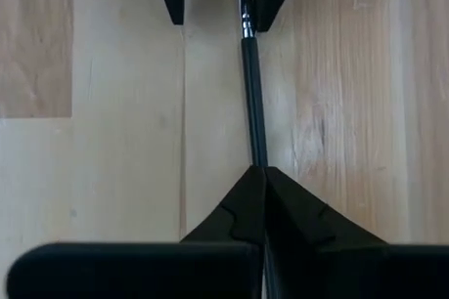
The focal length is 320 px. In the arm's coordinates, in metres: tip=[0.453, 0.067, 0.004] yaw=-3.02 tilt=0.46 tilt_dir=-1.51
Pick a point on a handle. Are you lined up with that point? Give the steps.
Handle: at (256, 147)
Going straight down, the gripper lands at: (260, 176)
Error right in the image ~ -0.003 m
Error up in the image ~ 0.011 m
Image right, in the arm's axes = (cos(yaw), sin(yaw)) = (cos(-3.02), sin(-3.02)) = (-0.993, -0.121)
Image up, in the arm's axes = (-sin(yaw), cos(yaw)) = (0.121, -0.993)
Move = error right * image right + error up * image up = -0.003 * (-0.993, -0.121) + 0.011 * (0.121, -0.993) = (0.004, -0.011) m
Target = tip + move = (0.453, 0.067) + (0.004, -0.011) = (0.457, 0.056) m
Length of the move = sqrt(0.004**2 + (-0.011)**2) = 0.012 m
Lined up (within 0.02 m)? 0.012 < 0.02, so yes
